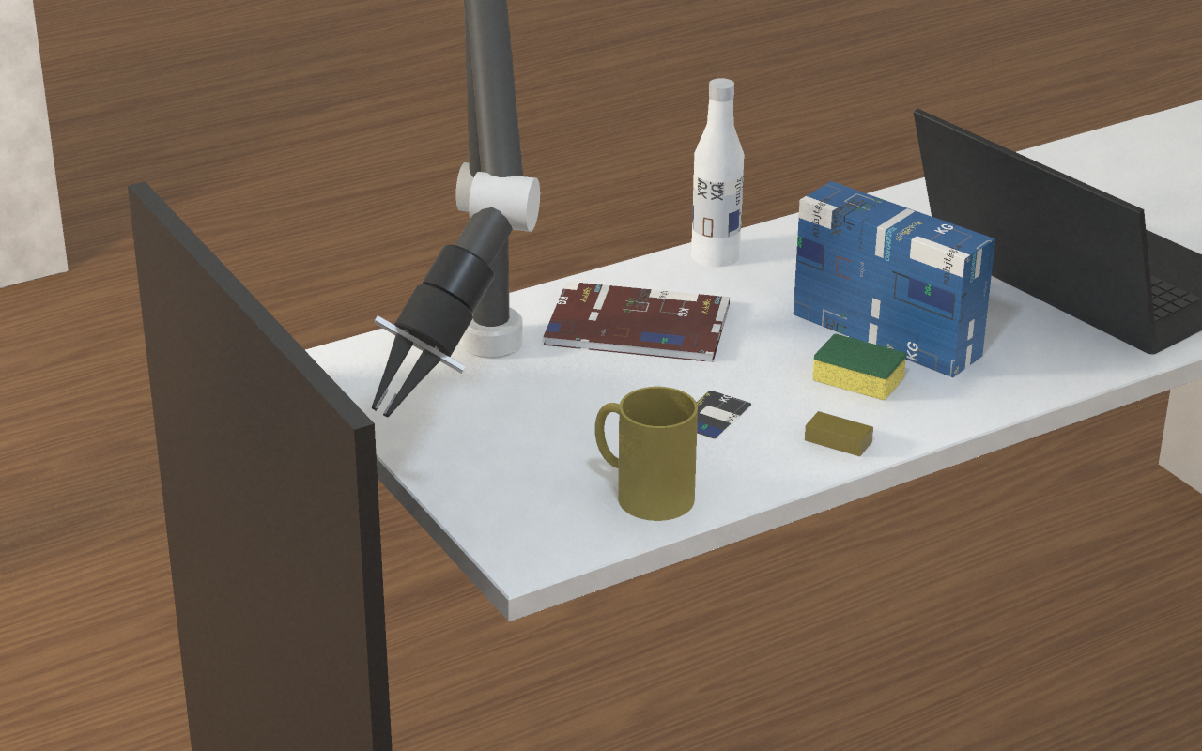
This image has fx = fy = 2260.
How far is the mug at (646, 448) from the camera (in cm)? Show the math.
Real span ≈ 13.5 cm
Opposite edges: (646, 387), (646, 519)
Span in the image = 519 - 387 = 132 px
Depth = focal length · real span / span in the image = 2260 · 13.5 / 132 = 231.1 cm
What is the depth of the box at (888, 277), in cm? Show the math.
Real span ≈ 23.2 cm
Opposite edges: (798, 246), (986, 312)
Span in the image = √((986 - 798)² + (312 - 246)²) = 199 px
Depth = focal length · real span / span in the image = 2260 · 23.2 / 199 = 263.5 cm
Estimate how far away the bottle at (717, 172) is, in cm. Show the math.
Real span ≈ 23.7 cm
Opposite edges: (715, 266), (721, 78)
Span in the image = √((721 - 715)² + (266 - 78)²) = 188 px
Depth = focal length · real span / span in the image = 2260 · 23.7 / 188 = 284.9 cm
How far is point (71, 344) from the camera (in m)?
3.87
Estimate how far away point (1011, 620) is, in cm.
322.0
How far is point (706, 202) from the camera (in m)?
2.73
